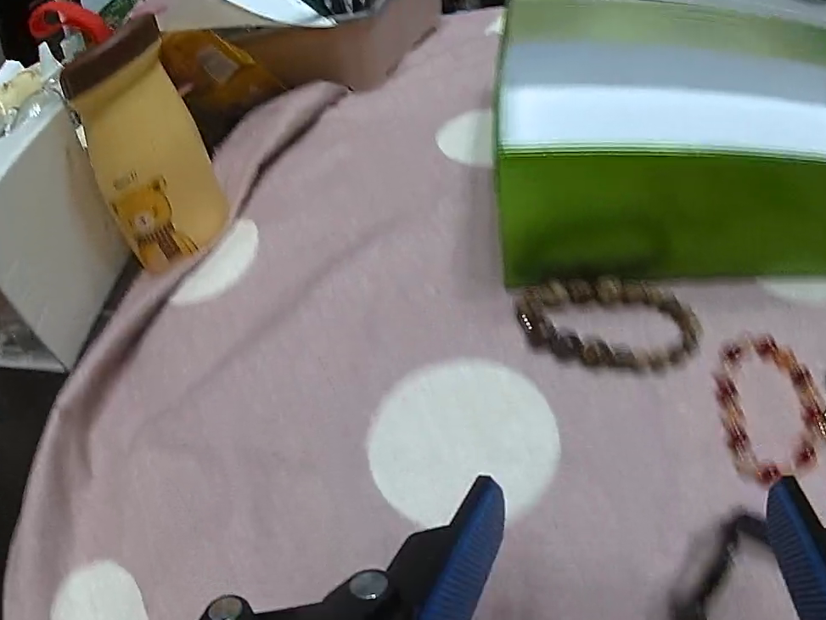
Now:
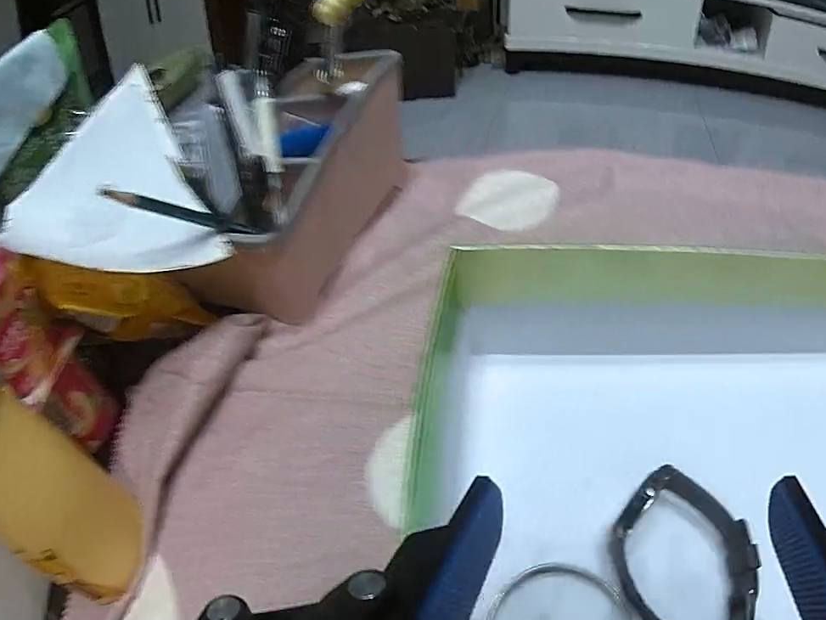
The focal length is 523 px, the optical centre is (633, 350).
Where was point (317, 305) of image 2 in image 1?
[384, 79]
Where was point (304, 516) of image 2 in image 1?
[385, 168]
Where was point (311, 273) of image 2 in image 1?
[385, 54]
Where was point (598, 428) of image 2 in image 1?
[607, 116]
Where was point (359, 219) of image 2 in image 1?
[413, 36]
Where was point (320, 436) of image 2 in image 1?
[397, 132]
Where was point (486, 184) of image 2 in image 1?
hidden
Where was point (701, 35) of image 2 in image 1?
out of view
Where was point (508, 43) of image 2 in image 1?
out of view
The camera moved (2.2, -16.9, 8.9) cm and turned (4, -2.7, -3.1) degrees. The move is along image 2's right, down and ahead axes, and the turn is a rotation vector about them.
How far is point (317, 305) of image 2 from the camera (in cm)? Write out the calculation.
In image 1: (384, 79)
Lens distortion: too large to triangulate
Depth by eye ≈ 27.1 cm
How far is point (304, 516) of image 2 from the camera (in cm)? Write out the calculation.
In image 1: (385, 168)
Lens distortion: too large to triangulate
Depth by eye ≈ 19.3 cm
